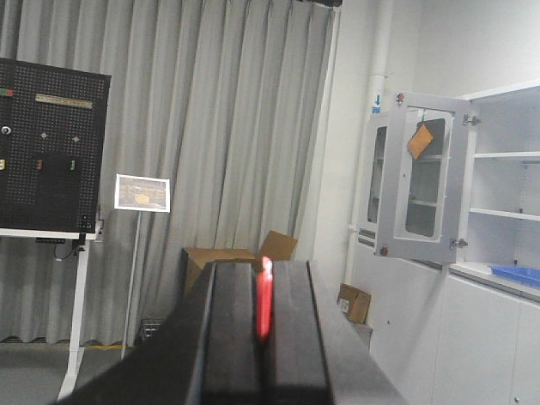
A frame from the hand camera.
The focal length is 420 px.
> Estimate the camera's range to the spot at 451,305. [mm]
2064 mm
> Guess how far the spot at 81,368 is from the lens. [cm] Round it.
238 cm
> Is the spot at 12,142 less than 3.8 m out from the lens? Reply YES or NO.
YES
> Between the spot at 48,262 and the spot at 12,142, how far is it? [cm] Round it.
95 cm
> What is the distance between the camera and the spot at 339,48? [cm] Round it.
301 cm
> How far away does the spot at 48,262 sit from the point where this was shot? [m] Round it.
2.56 m
